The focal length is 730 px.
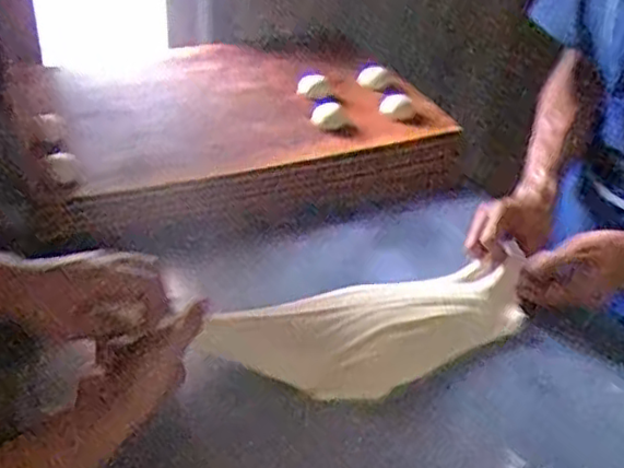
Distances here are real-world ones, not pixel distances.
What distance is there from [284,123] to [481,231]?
492 mm

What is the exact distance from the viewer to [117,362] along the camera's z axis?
0.677 meters

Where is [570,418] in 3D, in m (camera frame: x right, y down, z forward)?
(0.256, 0.182, 0.732)

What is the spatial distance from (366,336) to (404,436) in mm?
121

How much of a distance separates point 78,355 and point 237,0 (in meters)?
0.809

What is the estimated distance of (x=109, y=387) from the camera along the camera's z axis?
0.661 m

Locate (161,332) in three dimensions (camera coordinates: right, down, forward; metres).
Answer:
(-0.140, 0.092, 0.676)

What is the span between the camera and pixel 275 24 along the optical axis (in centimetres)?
132.6

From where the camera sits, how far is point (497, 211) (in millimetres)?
886

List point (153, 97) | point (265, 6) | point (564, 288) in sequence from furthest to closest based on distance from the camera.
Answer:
point (265, 6) → point (153, 97) → point (564, 288)

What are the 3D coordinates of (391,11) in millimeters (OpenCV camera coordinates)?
(160, -446, 1473)

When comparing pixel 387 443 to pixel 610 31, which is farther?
pixel 610 31

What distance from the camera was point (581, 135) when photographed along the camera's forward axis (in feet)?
3.334

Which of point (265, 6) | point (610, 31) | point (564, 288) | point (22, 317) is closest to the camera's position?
point (22, 317)

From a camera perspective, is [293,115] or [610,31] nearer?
[610,31]

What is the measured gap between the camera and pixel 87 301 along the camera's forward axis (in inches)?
25.51

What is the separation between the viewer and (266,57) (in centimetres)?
132.4

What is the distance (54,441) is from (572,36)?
848mm

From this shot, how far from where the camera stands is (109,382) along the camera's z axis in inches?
26.19

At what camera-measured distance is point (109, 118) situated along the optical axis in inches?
42.64

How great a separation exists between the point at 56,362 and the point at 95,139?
0.486 metres

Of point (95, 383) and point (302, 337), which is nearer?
point (95, 383)

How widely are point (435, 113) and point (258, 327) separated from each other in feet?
1.857
